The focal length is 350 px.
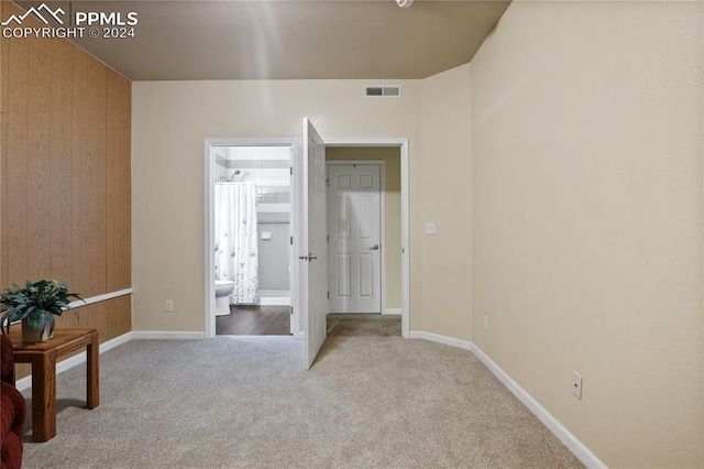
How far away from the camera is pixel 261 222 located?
18.2 feet

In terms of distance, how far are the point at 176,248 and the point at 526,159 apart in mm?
3260

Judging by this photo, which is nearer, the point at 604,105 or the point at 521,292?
the point at 604,105

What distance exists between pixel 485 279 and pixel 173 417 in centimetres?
238

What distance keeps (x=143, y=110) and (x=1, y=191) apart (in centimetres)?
168

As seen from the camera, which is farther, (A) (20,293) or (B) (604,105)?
(A) (20,293)

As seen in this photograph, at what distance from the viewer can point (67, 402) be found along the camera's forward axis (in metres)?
2.17

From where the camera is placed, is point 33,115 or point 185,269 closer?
point 33,115

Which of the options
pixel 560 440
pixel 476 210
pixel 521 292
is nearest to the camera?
pixel 560 440

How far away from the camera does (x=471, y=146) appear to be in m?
3.21

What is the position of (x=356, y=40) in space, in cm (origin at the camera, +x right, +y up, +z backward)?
(4, 155, -279)

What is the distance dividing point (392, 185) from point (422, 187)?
48.2 inches

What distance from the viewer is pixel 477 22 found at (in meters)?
2.58

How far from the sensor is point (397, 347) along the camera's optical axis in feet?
10.6

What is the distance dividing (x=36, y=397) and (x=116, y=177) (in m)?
2.20

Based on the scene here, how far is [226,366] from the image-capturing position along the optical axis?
2.80 m

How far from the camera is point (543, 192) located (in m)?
1.97

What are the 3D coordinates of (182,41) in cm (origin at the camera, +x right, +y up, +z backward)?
(-136, 155, -280)

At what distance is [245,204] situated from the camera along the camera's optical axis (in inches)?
212

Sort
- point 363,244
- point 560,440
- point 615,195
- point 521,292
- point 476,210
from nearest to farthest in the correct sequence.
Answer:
point 615,195
point 560,440
point 521,292
point 476,210
point 363,244

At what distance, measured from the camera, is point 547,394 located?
1917 millimetres

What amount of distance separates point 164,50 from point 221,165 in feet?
8.88

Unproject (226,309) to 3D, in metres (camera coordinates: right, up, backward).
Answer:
(-1.66, -0.99, -4.61)
